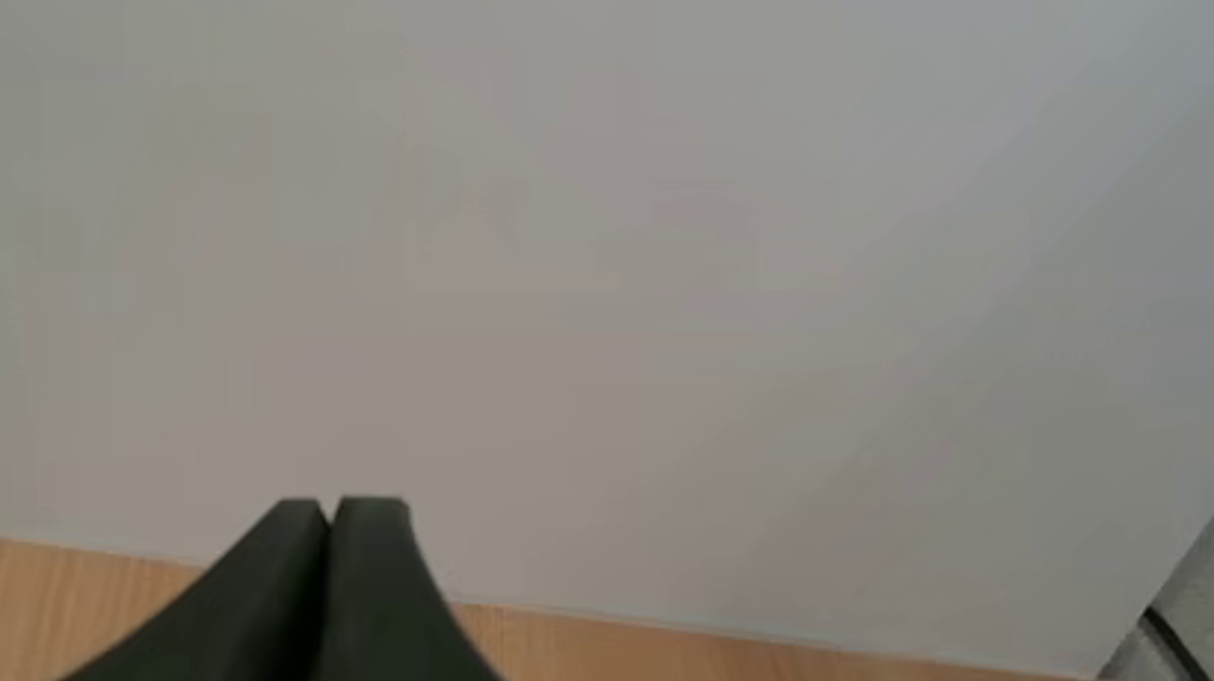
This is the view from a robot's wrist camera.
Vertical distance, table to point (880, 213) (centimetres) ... 21
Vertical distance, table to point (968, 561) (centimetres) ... 6
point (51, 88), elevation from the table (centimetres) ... 19
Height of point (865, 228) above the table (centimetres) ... 20
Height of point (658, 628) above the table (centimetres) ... 0
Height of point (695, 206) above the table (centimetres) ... 20
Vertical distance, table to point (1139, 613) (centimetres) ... 4
